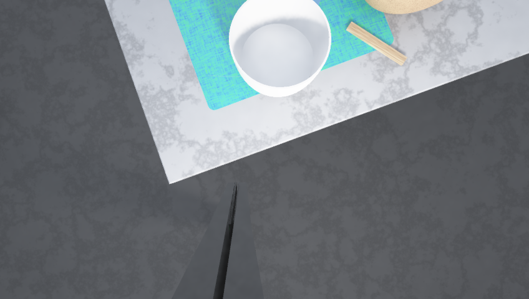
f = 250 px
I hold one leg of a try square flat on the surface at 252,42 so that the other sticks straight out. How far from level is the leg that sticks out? 90°
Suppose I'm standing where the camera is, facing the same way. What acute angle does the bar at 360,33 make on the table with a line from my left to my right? 34°
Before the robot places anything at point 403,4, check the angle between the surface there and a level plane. 82°
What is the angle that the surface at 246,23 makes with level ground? 85°
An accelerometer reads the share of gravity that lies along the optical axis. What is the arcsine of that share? 88°
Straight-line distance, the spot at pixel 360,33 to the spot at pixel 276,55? 141 millimeters
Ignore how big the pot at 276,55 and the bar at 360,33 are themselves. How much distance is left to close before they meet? 60 millimeters
